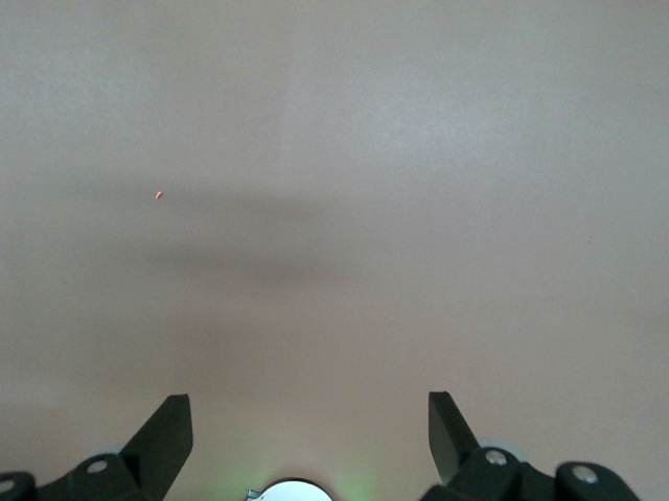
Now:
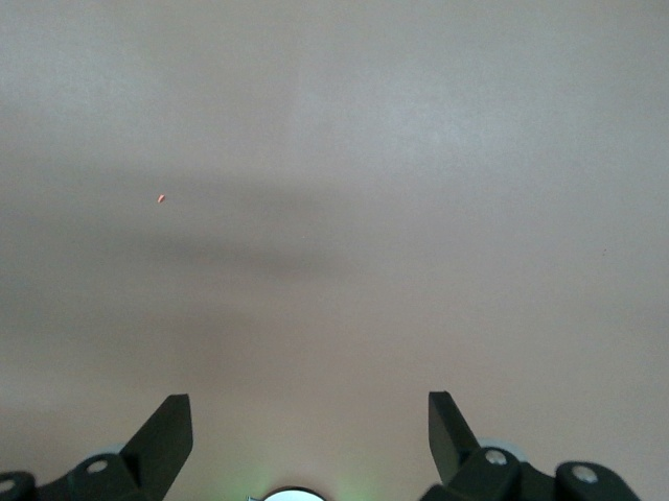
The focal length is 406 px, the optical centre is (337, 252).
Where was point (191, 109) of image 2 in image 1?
[187, 106]
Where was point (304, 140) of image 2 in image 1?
[297, 135]
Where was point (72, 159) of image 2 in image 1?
[71, 157]
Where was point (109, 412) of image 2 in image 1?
[109, 408]
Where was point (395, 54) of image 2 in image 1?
[384, 51]
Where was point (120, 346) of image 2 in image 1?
[120, 341]
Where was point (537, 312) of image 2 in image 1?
[528, 300]
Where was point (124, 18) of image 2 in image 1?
[121, 19]
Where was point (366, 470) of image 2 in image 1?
[364, 460]
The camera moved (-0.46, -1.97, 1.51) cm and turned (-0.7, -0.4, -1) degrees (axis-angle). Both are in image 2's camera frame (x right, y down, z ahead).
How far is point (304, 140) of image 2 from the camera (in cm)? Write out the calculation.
In image 1: (297, 135)
Lens distortion: small
With the camera's turn undone = (297, 135) rotated by (0.7, 0.4, 1) degrees = (302, 129)
Shift in y = 129 − 140 = -11 px
Pixels from centre = 129 − 252 = -123 px
Depth = (focal length × move down − pixels from centre × move ahead) ÷ shift = (406 × (-1.97) − (-123) × 1.51) ÷ (-11) = (-799.82 − (-185.73)) ÷ (-11) = -614.09 ÷ (-11) = 55.8 cm
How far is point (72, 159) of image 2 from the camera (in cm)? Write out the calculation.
In image 1: (71, 157)
Lens distortion: small
With the camera's turn undone = (71, 157) rotated by (0.7, 0.4, 1) degrees = (76, 148)
Shift in y = 148 − 159 = -11 px
Pixels from centre = 148 − 252 = -104 px
Depth = (focal length × move down − pixels from centre × move ahead) ÷ shift = (406 × (-1.97) − (-104) × 1.51) ÷ (-11) = (-799.82 − (-157.04)) ÷ (-11) = -642.78 ÷ (-11) = 58.4 cm
